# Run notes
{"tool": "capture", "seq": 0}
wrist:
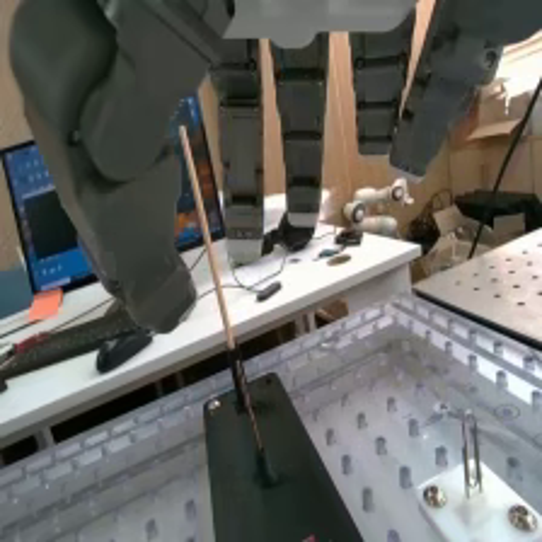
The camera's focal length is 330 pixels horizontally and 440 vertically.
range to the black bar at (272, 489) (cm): 19.3
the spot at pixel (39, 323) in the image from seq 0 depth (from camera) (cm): 107.5
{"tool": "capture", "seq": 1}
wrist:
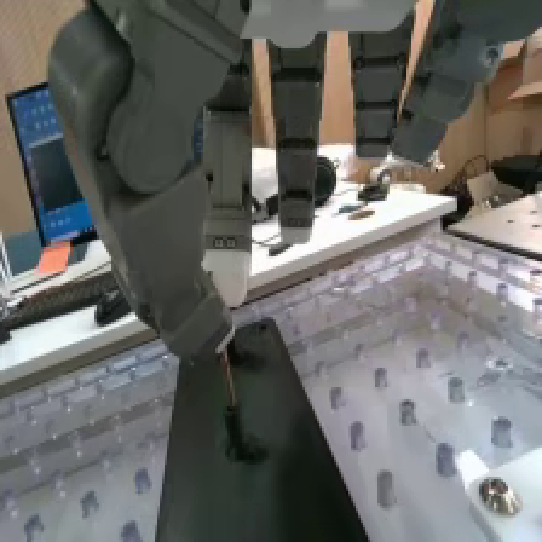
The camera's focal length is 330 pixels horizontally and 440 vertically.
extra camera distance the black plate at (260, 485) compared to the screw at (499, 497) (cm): 2.7
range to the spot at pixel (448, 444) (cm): 12.7
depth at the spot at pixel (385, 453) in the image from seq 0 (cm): 20.4
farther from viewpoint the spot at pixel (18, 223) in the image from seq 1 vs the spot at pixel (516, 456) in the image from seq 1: spot at pixel (18, 223) in the image from seq 1
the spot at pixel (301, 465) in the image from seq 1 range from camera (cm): 12.7
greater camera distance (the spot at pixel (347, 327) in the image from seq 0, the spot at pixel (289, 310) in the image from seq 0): spot at pixel (289, 310) in the image from seq 0
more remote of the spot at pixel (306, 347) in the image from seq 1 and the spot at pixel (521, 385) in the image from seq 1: spot at pixel (306, 347) in the image from seq 1
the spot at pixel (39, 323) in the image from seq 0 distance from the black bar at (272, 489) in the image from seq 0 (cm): 116.8
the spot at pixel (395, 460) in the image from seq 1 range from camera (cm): 12.8
